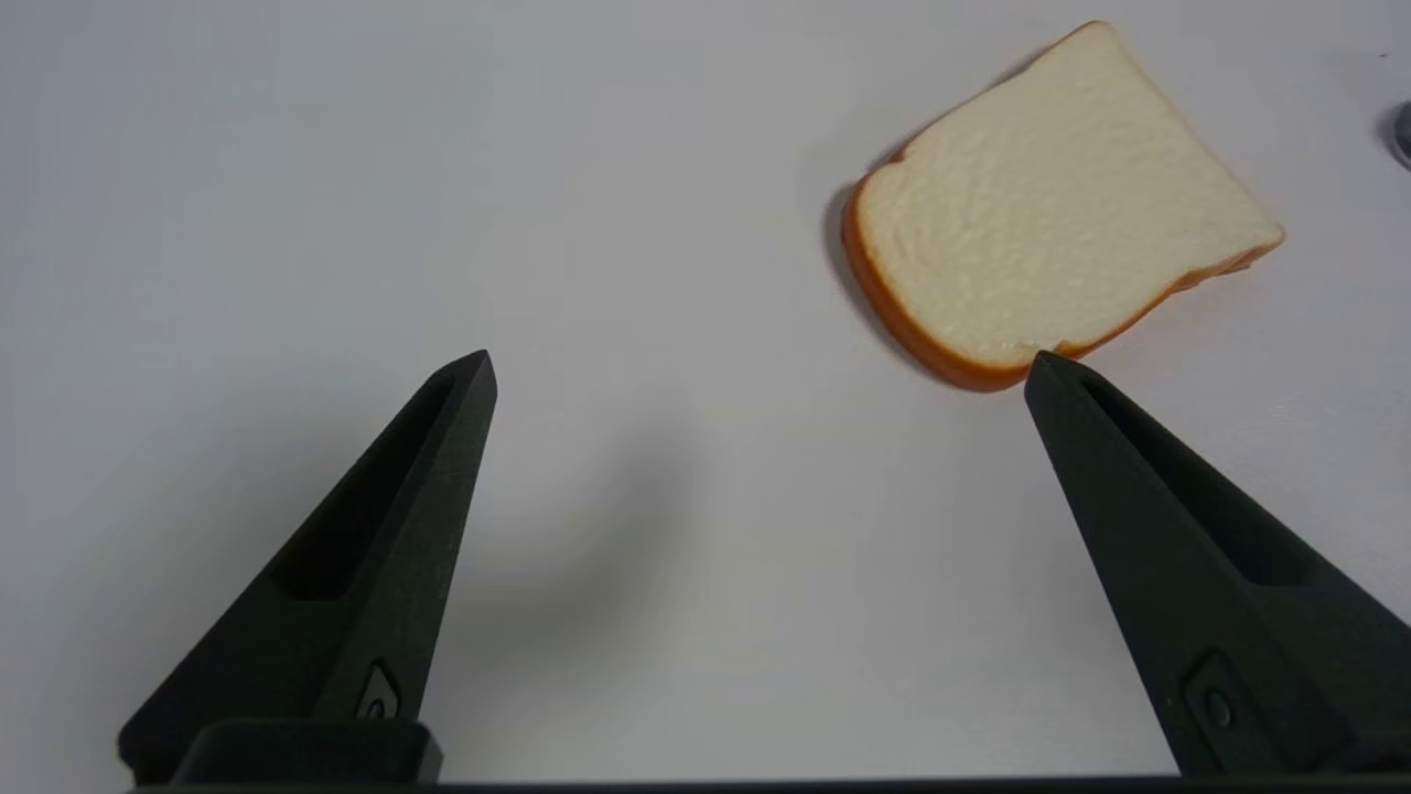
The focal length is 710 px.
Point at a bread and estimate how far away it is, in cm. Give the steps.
Location: (1048, 208)
Endpoints: (884, 328), (1190, 129)
Size in the image = √((1190 - 884)² + (328 - 129)²) = 365 px
True size ≈ 13.6 cm
Depth = focal length × true size / size in the image = 710 × 13.6 / 365 = 26.5 cm
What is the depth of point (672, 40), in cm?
31.7
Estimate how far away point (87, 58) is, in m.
0.342
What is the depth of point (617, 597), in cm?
25.9
